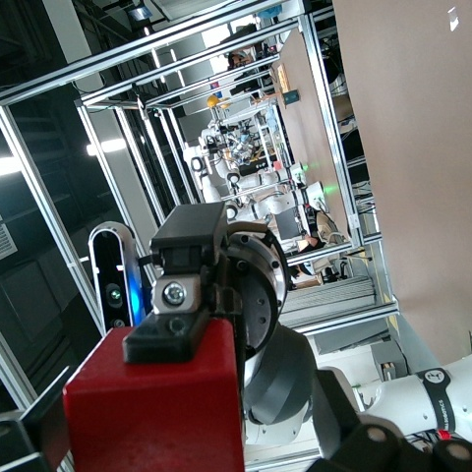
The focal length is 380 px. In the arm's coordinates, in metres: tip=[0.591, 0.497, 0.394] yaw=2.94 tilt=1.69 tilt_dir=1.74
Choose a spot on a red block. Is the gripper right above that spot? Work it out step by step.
Red block: at (138, 417)
Where the gripper would land: (235, 368)
Offset right in the picture ~ -0.040 m
Offset up in the picture ~ 0.047 m, ignoring height (the point only appears below the landing spot because of the viewpoint)
Picture right, in the arm's axes = (cos(yaw), sin(yaw)) = (cos(2.94), sin(2.94)) = (-0.980, 0.200)
Picture up, in the arm's axes = (-sin(yaw), cos(yaw)) = (-0.200, -0.980)
Move = offset right * picture right + offset up * picture up = -0.040 * (-0.980, 0.200) + 0.047 * (-0.200, -0.980) = (0.030, -0.054) m
New position = tip + move = (0.591, 0.497) + (0.030, -0.054) = (0.621, 0.443) m
Length of the move = sqrt(0.030**2 + (-0.054)**2) = 0.062 m
Lined up (within 0.02 m)? 0.062 >= 0.02, so no
